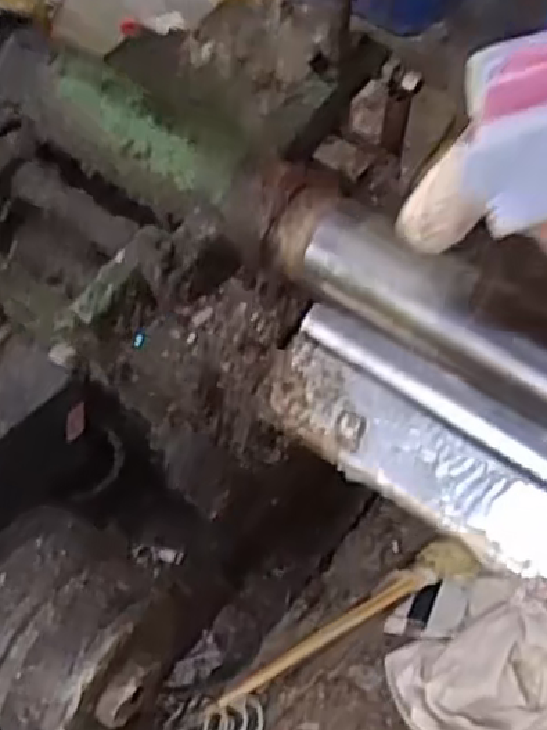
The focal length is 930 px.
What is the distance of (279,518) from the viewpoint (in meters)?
0.510

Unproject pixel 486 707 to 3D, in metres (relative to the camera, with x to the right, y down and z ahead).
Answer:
(0.113, 0.180, 0.470)

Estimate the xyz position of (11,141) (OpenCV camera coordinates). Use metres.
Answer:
(-0.099, -0.082, 0.369)

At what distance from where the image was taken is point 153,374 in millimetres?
350

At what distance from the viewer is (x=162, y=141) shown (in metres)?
0.346

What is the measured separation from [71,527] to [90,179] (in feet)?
0.460

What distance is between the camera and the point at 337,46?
1.187 ft

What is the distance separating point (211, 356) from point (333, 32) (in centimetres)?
12.4

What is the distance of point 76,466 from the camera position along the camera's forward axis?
1.312 feet

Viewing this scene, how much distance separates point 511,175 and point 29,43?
8.54 inches

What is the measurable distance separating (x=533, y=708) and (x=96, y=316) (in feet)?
1.008

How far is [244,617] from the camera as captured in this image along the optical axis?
0.498 m

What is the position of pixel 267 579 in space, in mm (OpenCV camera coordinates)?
(-3, 122, 515)

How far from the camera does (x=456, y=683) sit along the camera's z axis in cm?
47.6

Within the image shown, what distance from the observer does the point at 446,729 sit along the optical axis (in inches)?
18.47

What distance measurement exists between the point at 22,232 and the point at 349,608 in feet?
0.868

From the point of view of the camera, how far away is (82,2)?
52.93 inches
